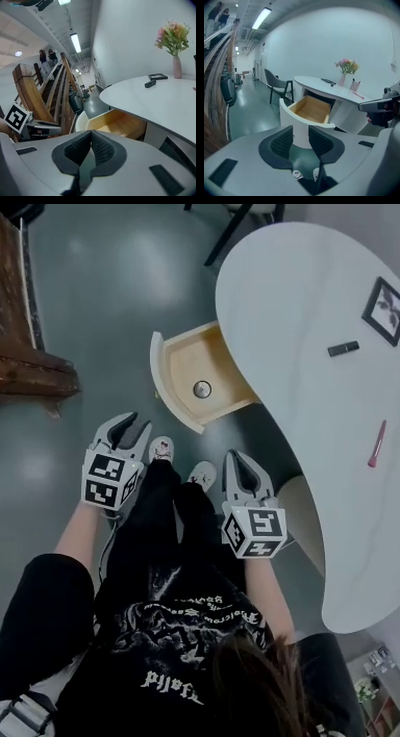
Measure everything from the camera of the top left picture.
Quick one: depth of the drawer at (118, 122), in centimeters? 43.2 centimeters
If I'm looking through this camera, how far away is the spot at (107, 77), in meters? 2.186 meters
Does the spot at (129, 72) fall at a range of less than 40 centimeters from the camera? No
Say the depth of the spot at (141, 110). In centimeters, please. 14.7 centimeters
